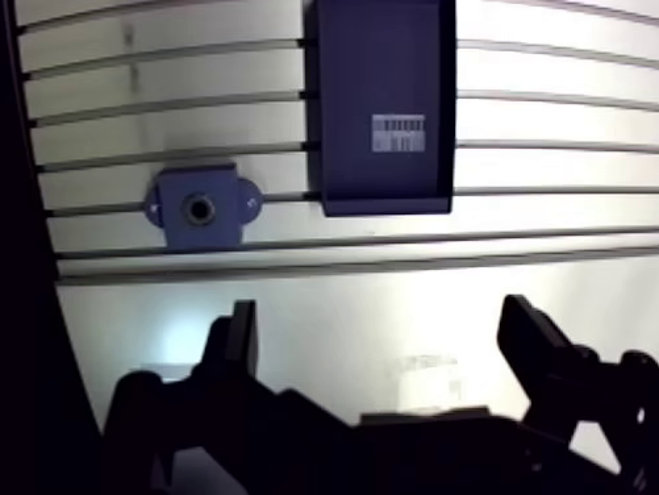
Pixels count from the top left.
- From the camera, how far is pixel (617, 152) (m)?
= 0.501
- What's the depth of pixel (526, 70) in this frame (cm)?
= 46.2
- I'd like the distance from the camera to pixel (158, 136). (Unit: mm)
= 462
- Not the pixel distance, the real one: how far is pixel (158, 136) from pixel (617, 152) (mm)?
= 496
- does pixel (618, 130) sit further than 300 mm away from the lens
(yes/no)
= Yes
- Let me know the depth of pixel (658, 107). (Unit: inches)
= 19.2
